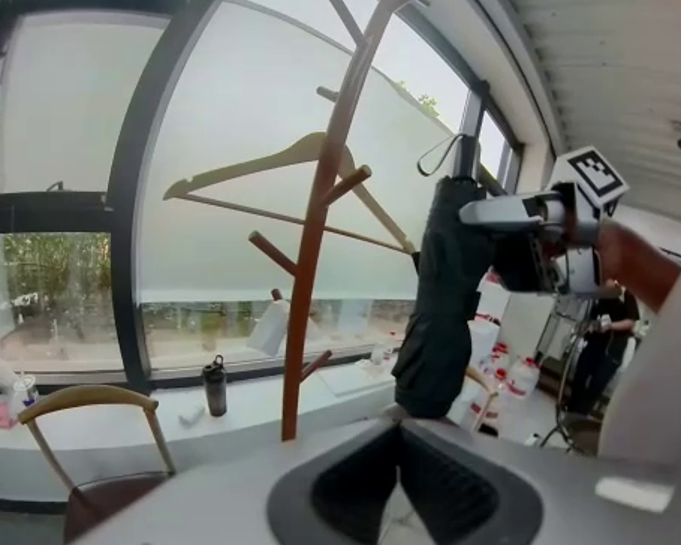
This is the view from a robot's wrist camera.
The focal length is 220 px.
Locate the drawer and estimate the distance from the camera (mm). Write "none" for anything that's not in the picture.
none
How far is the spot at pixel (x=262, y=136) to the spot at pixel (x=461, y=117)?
1422 mm
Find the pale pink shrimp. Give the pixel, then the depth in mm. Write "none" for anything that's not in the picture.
none
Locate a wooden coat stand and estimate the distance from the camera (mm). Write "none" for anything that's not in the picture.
(x=301, y=298), 371 mm
